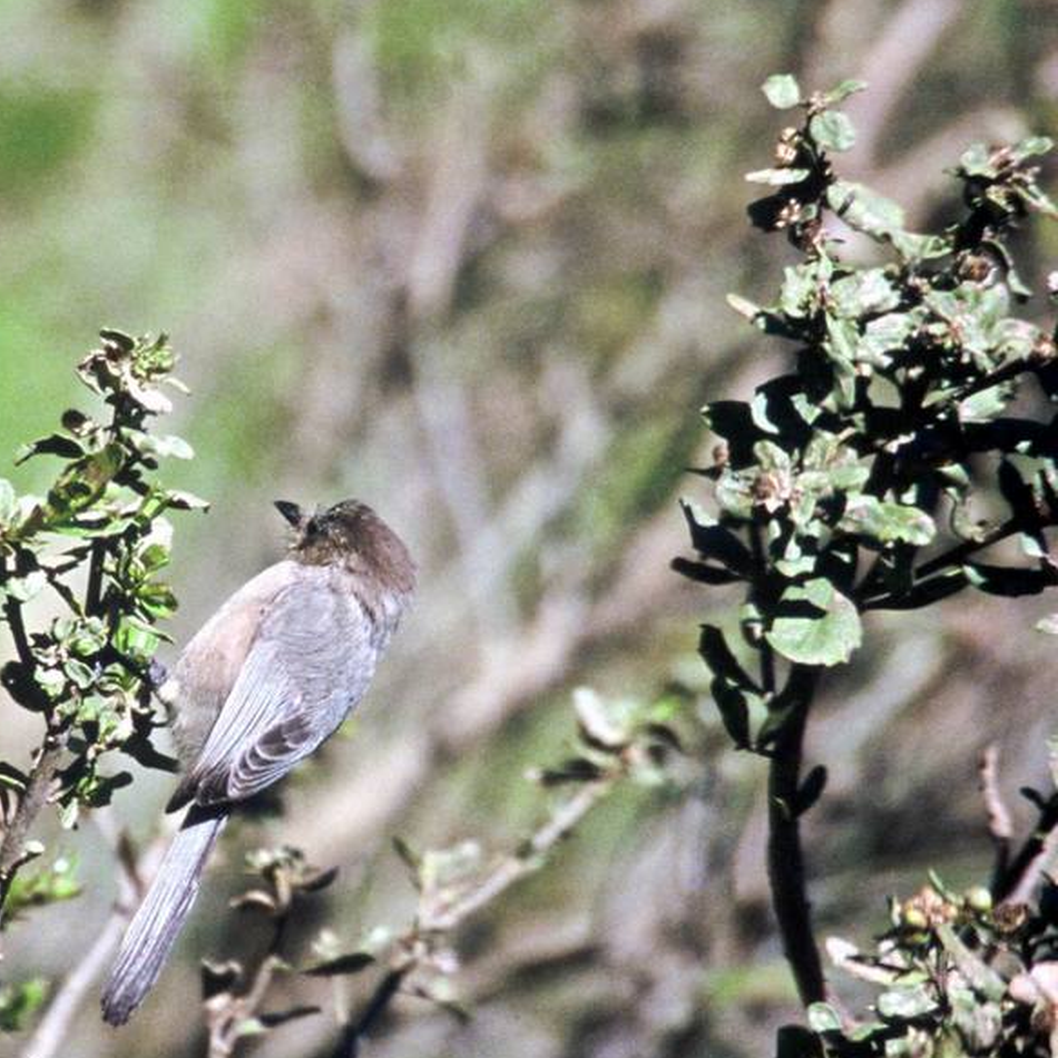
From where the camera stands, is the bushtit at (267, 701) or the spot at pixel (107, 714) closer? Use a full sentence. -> Of the bushtit at (267, 701) and the spot at pixel (107, 714), the one in front from the camera's view is the spot at pixel (107, 714).
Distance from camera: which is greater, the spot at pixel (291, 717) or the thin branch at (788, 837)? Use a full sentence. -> Of the spot at pixel (291, 717) and the thin branch at (788, 837), the one sitting further away is the spot at pixel (291, 717).
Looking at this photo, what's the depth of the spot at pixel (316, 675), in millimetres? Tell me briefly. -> The depth of the spot at pixel (316, 675) is 605 mm.
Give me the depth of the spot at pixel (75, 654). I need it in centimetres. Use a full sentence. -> Seen from the camera, the spot at pixel (75, 654) lies at a depth of 45.2 cm.
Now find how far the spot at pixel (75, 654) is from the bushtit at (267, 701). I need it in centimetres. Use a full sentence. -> The segment joining the bushtit at (267, 701) and the spot at pixel (75, 654) has a length of 15.7 cm.
